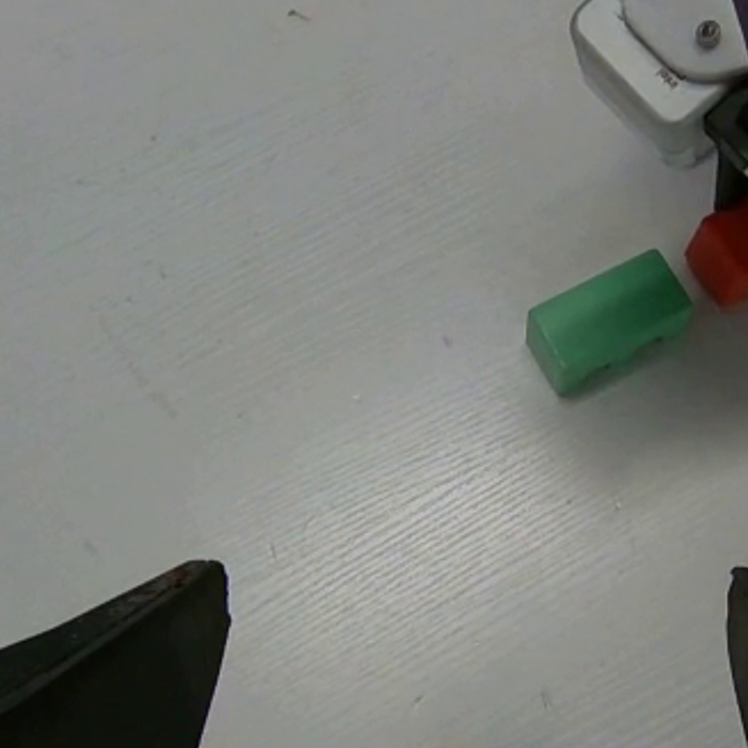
**Question:** Which way would a fan aimed from the green brick seen at (584, 332) at the red-orange cube seen at (737, 245) push the air, right or left as seen by the camera?
**Answer:** right

**Question:** If I want to set a napkin beside the green brick seen at (584, 332) on the side away from the red-orange cube seen at (737, 245), which side of the green brick seen at (584, 332) is that in the image, left or right?
**Answer:** left

